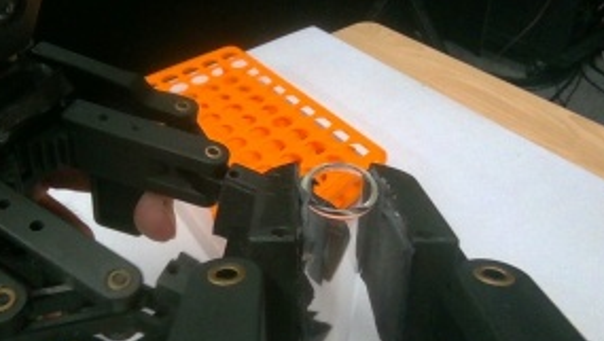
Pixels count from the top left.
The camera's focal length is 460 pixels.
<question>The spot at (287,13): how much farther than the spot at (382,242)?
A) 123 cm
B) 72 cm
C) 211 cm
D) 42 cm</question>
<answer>A)</answer>
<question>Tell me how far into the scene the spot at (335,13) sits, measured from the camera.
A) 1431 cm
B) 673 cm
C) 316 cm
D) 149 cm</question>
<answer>D)</answer>
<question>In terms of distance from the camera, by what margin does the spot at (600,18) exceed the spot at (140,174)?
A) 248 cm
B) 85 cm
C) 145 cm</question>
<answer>C)</answer>
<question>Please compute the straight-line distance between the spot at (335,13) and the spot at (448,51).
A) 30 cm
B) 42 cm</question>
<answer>B)</answer>
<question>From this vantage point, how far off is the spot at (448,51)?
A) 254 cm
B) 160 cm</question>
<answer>B)</answer>
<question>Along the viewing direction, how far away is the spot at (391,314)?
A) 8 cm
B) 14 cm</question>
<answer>A)</answer>
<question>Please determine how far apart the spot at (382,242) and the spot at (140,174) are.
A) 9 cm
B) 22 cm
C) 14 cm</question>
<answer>A)</answer>
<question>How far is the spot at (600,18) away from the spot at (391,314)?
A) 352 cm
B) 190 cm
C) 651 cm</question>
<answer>B)</answer>
